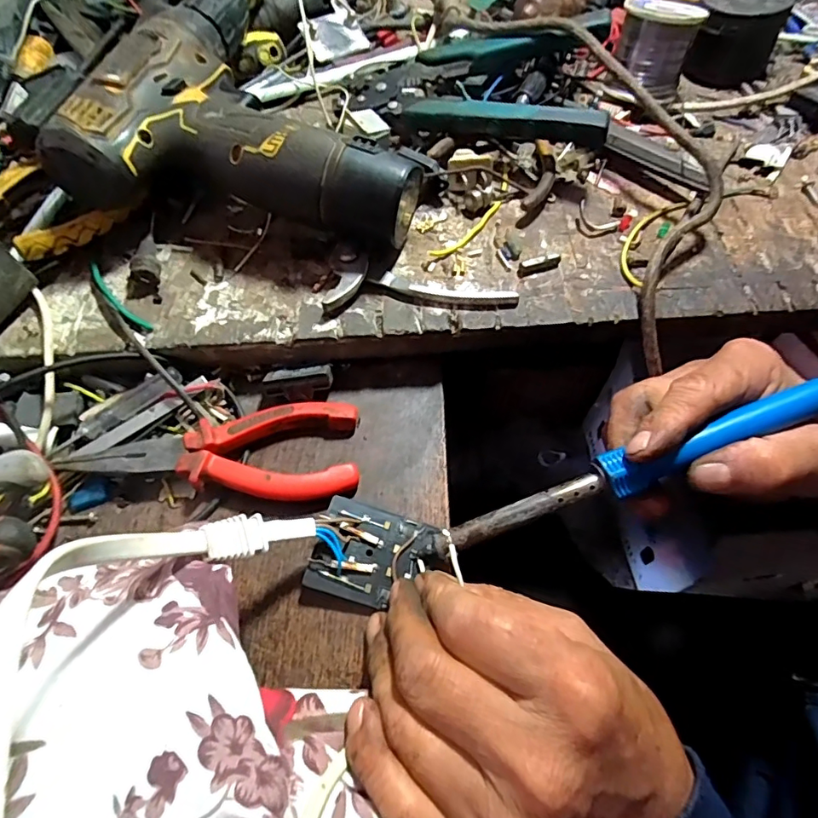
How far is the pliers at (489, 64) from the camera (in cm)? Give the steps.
Edge pixels: (357, 100), (608, 115)
Real size across the view ≈ 16.4 cm
Size in pixels = √((608 - 357)² + (115 - 100)²) = 251 px
Focal length ≈ 510 px
Depth = focal length × real size / size in pixels = 510 × 16.4 / 251 = 33.3 cm
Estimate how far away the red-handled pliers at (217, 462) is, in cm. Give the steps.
Edge pixels: (53, 465), (357, 467)
Real size across the view ≈ 15.7 cm
Size in pixels = √((357 - 53)² + (467 - 465)²) = 304 px
Depth = focal length × real size / size in pixels = 510 × 15.7 / 304 = 26.3 cm
